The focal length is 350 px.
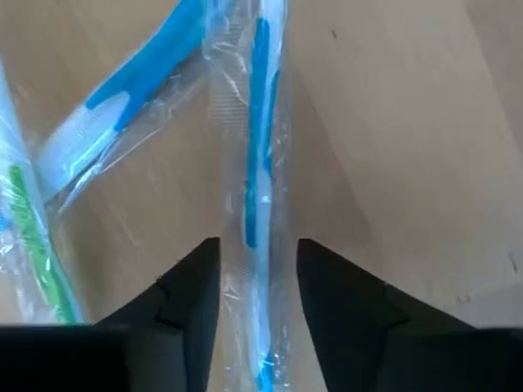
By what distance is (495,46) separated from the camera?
0.332 ft

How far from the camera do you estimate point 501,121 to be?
0.105 metres

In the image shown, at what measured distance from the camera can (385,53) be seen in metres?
0.102

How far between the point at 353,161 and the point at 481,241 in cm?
4.6

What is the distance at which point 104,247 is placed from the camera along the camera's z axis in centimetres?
11.8

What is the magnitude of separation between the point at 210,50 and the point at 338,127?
0.142 feet

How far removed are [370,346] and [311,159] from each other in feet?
0.189

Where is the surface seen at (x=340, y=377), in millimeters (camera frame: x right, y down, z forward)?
(17, 40, 79)

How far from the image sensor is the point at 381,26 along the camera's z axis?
0.101 m

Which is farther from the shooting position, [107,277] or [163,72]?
[107,277]

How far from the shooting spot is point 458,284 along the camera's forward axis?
115mm

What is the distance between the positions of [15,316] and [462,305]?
15.5 cm

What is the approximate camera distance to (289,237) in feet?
0.374

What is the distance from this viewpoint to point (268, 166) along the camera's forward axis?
0.106 metres

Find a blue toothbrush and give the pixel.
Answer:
[255, 207]

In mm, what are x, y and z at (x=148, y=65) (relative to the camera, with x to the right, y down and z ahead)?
(-31, -36, 95)
